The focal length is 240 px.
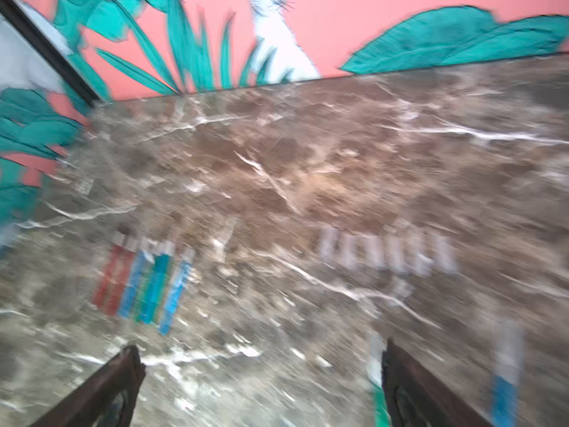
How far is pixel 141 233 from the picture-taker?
0.39m

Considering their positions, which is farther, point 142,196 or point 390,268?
point 142,196

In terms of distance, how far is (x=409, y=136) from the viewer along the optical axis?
38.9 centimetres

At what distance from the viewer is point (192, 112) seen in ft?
1.68

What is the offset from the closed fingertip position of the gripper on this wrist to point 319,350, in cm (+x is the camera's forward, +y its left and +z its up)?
(18.0, -4.8, -9.2)

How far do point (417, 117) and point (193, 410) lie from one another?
19.20 inches

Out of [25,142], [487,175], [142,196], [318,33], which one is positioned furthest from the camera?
[25,142]

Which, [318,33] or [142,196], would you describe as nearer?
[142,196]

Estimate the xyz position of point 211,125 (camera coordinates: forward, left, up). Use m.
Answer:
(0.482, 0.153, 0.169)

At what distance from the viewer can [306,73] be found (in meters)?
0.52

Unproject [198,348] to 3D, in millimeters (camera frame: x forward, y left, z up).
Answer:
(291, 110, -161)

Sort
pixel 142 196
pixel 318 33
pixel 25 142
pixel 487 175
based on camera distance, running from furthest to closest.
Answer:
pixel 25 142, pixel 318 33, pixel 142 196, pixel 487 175

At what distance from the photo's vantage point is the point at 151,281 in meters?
0.34

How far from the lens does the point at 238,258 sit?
339mm

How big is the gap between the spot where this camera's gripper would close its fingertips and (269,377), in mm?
212

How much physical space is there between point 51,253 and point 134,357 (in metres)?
0.50

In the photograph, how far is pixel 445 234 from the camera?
12.34 inches

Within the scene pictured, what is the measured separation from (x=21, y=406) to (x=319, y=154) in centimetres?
55.0

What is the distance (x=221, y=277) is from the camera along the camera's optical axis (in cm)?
32.9

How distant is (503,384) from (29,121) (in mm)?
901

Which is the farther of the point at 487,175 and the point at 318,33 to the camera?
the point at 318,33

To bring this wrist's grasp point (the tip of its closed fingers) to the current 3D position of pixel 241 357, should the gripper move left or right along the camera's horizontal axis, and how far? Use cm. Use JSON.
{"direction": "left", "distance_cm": 4.3}

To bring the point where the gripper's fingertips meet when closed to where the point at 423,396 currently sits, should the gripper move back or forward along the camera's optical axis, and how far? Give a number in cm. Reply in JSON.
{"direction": "back", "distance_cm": 1.9}

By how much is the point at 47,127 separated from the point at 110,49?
237mm

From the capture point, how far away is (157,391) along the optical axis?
10.81 inches

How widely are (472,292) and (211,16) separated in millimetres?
575

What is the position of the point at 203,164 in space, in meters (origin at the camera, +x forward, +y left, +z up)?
(0.434, 0.152, 0.084)
